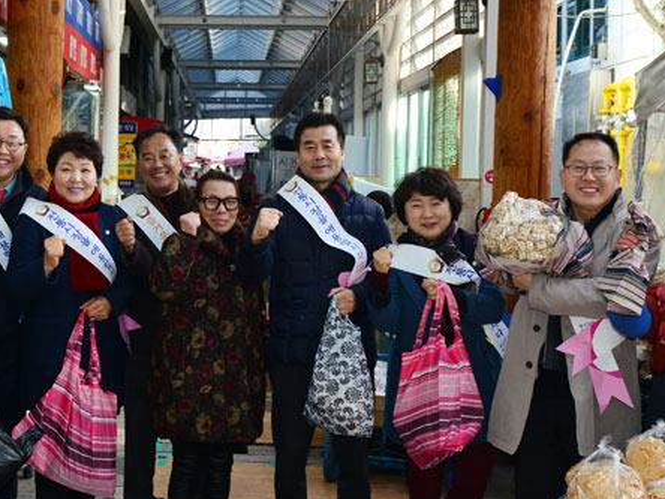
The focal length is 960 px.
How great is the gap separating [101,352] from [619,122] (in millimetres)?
12352

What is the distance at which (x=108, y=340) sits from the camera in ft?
14.4

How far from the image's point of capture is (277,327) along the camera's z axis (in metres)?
4.24

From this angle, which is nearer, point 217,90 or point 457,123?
point 457,123

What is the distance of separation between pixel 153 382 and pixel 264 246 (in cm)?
81

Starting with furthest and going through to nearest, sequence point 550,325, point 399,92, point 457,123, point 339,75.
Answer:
1. point 339,75
2. point 399,92
3. point 457,123
4. point 550,325

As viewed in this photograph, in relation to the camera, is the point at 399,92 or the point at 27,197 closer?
the point at 27,197

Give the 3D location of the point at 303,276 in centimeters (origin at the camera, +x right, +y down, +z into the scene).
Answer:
(-13, 12, 418)

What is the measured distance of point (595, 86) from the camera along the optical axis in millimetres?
16926

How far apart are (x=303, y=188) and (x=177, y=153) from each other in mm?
821

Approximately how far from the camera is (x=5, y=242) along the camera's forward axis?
4.23 meters

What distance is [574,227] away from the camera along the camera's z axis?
12.8ft

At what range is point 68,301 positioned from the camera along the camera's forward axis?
4280 mm

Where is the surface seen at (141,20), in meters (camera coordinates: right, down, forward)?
(-3.35, -4.02, 16.54)

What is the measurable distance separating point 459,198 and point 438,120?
8181 millimetres

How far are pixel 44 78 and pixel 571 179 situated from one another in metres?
3.25

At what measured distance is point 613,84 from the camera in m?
15.4

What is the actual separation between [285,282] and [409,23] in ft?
32.1

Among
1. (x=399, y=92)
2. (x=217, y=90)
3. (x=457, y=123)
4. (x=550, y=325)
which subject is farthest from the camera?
(x=217, y=90)

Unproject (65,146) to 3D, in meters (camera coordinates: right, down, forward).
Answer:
(-1.22, -0.47, 4.28)

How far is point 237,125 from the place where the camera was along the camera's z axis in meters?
55.1

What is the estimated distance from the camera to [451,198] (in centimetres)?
420

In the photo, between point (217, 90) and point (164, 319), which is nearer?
point (164, 319)
